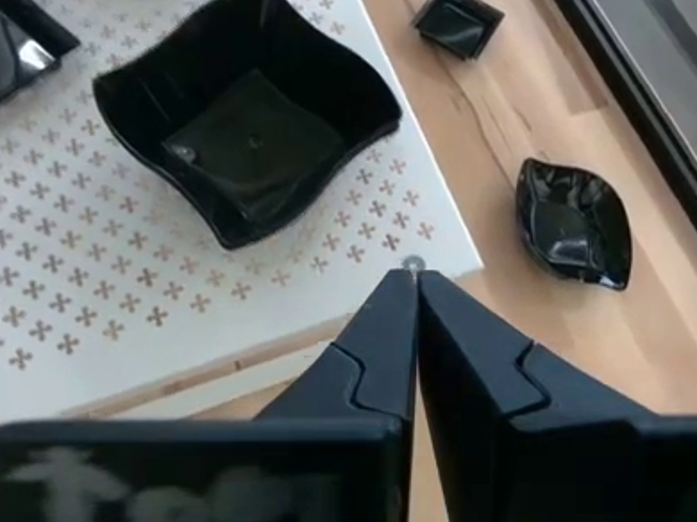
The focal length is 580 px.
camera range to the rounded black glossy plate at pixel <572, 211>: 16 inches.
the rounded black glossy plate at pixel <572, 211> grip opening: 3 inches.
